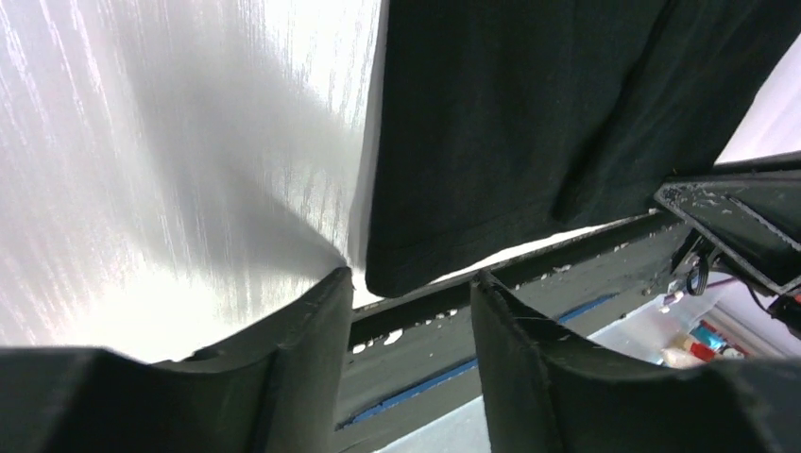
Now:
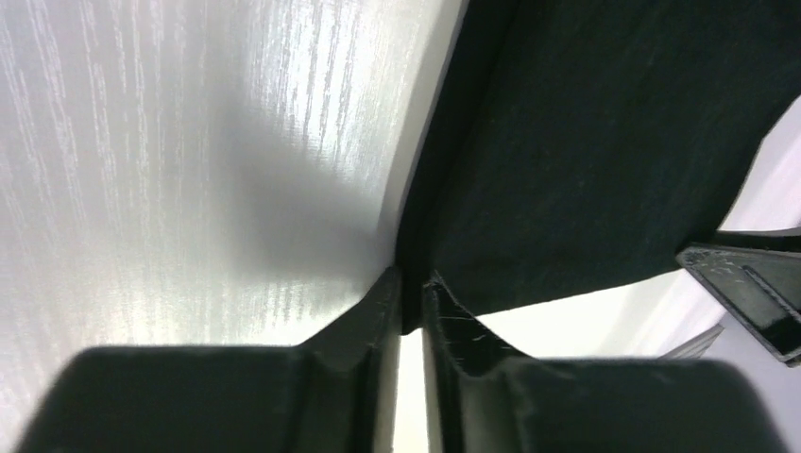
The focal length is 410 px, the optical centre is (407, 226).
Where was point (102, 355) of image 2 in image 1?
on the gripper
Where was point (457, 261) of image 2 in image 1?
moved
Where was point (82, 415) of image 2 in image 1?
on the gripper
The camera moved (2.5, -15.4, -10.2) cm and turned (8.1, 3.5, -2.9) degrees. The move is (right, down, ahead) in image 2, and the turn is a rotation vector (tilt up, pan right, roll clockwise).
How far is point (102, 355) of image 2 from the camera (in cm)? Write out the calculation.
In image 1: it moves with the camera, so can't triangulate
Depth by eye ≈ 3.4 cm
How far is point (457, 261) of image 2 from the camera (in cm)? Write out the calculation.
In image 1: it moved, so can't triangulate
Depth by eye ≈ 15.9 cm
